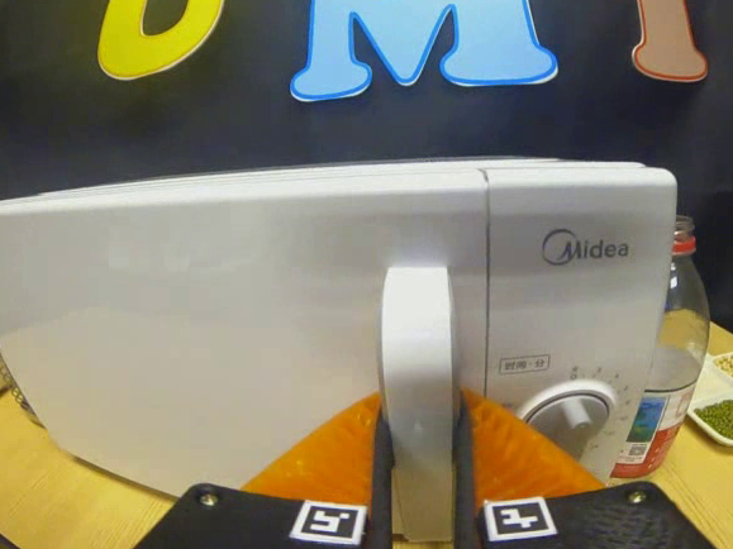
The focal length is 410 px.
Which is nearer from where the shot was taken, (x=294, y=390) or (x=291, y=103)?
(x=294, y=390)

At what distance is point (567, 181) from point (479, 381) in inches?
3.38

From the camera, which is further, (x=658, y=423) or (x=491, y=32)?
(x=491, y=32)

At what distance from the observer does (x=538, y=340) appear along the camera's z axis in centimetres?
13.5

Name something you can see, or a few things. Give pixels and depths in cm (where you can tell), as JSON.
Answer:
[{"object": "microwave", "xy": [312, 318], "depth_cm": 14.1}, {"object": "tall vertical handle", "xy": [420, 381], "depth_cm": 11.1}, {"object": "round dial", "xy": [571, 414]}, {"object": "clear plastic bottle", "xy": [674, 356]}]

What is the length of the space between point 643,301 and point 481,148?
391 mm

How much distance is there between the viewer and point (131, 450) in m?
0.194

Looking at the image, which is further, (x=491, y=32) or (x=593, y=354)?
(x=491, y=32)

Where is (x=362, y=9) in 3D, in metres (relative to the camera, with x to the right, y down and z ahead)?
(-0.018, -0.385, 0.429)

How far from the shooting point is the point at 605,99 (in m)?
0.416

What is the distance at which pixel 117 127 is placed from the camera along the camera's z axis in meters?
0.539

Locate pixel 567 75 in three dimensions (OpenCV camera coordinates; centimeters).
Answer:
(24.4, -28.2, 41.3)

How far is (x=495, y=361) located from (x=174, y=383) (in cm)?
13.3

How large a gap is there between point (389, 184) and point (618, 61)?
499 millimetres

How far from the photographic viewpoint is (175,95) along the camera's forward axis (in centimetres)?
50.9

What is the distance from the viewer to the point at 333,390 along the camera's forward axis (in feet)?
0.492

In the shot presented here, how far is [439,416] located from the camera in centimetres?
11.3

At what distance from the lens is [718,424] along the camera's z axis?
0.228 metres
